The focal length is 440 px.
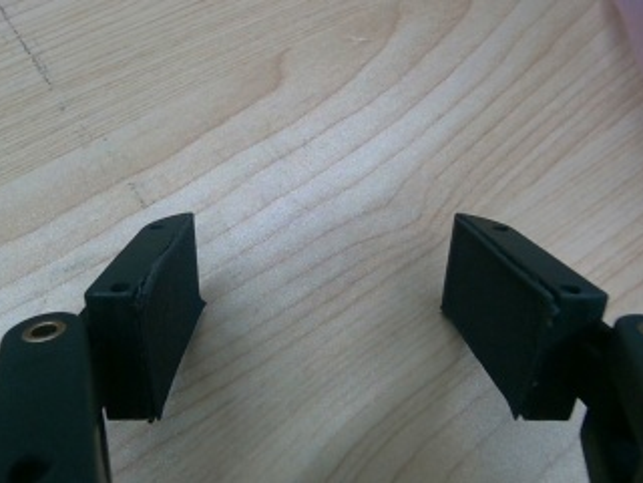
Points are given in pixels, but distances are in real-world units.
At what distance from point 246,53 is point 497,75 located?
0.084 meters

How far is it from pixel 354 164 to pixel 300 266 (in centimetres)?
3.6

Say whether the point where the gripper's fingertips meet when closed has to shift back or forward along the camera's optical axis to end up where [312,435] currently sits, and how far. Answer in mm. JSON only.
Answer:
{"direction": "back", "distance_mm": 20}

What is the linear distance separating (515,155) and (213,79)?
97 mm

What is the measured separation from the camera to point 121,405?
68mm

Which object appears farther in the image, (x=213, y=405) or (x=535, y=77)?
(x=535, y=77)

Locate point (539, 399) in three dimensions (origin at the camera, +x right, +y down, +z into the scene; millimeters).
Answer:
(36, 26, 74)

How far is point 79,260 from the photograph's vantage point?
108mm

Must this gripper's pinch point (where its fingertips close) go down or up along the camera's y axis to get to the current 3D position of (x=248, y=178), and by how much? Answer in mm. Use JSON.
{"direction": "up", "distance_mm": 26}

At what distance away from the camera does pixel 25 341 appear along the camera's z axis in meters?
0.060

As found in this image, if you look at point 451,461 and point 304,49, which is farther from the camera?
point 304,49

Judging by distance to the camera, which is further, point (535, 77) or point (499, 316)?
point (535, 77)

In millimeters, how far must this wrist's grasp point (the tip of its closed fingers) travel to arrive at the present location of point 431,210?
34

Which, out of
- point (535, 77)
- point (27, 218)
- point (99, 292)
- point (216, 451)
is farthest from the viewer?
point (535, 77)

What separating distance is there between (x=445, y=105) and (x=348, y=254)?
62mm

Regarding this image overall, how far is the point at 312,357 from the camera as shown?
0.332 feet

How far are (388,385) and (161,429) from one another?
0.051 metres

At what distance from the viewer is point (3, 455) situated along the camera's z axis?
44 mm

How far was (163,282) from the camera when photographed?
0.238 ft

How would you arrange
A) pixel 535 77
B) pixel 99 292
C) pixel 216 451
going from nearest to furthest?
pixel 99 292 → pixel 216 451 → pixel 535 77

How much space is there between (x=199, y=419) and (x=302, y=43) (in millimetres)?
124

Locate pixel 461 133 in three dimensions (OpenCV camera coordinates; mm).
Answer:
(42, -33, 136)

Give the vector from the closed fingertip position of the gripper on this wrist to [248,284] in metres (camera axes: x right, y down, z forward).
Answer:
(-0.020, 0.003, -0.005)

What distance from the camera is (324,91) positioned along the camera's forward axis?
141mm

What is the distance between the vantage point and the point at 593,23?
165 mm

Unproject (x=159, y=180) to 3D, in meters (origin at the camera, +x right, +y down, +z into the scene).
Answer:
(-0.046, -0.017, 0.121)

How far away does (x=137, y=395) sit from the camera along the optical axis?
6.8cm
